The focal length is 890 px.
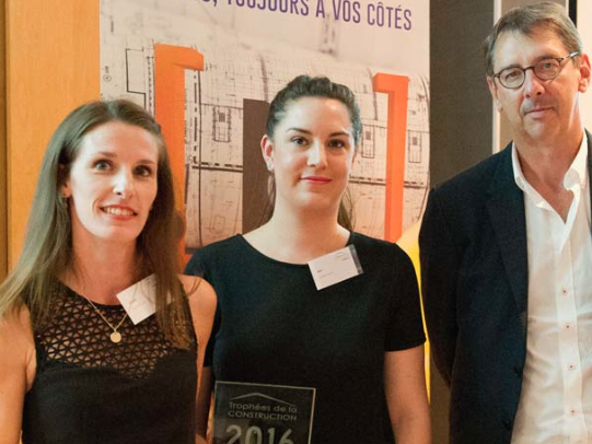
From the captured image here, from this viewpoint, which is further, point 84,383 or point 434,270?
point 434,270

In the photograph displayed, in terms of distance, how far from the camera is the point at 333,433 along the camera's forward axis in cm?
203

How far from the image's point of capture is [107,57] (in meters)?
2.51

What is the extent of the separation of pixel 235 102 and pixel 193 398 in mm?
1142

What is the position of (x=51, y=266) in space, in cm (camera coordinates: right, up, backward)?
(-47, -9, -171)

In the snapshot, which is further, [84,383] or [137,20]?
[137,20]

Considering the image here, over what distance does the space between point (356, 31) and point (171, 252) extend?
1332 mm

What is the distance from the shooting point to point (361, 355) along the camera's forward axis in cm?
203

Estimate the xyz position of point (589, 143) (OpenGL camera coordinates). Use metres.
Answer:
(0.76, 0.20, -2.31)

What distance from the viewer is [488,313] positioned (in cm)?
224

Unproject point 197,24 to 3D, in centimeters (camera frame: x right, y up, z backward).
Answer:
(-29, 58, -265)

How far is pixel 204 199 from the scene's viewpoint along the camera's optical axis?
2.64m

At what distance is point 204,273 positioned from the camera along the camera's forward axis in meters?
2.12

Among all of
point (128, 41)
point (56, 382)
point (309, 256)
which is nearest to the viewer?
point (56, 382)

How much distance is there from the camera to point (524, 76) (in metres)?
2.21

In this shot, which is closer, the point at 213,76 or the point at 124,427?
the point at 124,427

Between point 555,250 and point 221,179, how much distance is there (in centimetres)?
99

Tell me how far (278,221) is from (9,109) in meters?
1.00

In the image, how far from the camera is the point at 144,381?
169cm

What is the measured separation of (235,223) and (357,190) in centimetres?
42

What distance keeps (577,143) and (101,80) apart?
1296mm

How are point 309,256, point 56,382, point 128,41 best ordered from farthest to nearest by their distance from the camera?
point 128,41, point 309,256, point 56,382

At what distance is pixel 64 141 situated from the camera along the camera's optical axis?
69.5 inches
